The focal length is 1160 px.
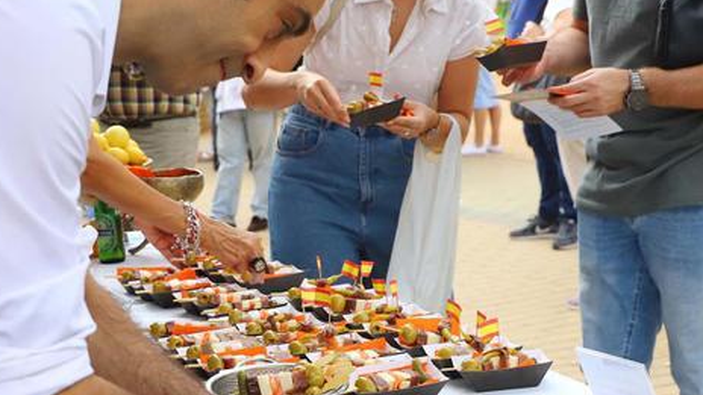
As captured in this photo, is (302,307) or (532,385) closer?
(532,385)

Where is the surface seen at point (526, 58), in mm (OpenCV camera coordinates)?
(401, -320, 2686)

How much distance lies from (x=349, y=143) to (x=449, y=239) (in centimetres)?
35

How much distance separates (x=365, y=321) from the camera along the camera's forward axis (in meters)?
2.22

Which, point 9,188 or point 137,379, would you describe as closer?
point 9,188

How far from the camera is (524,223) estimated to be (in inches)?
298

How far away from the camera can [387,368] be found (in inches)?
73.8

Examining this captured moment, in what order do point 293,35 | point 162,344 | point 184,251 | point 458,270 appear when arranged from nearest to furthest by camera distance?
point 293,35 → point 162,344 → point 184,251 → point 458,270

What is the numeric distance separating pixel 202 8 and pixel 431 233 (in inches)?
66.8

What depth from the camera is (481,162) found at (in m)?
10.2

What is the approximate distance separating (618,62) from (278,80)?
851mm

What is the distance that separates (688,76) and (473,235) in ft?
16.2

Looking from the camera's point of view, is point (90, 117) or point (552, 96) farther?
point (552, 96)

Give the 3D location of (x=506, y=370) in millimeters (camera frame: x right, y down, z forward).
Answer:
(248, 277, 1876)

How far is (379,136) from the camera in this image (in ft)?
9.69

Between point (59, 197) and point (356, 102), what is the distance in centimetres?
187

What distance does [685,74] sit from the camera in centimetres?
239

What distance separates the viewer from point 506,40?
2700 mm

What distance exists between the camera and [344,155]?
9.68 ft

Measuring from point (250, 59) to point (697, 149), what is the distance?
138 cm

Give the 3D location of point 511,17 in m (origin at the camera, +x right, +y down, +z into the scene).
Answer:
(1.06, -1.20, 7.77)

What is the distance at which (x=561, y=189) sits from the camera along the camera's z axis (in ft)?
23.3

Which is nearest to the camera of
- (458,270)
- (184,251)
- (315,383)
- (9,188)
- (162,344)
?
(9,188)
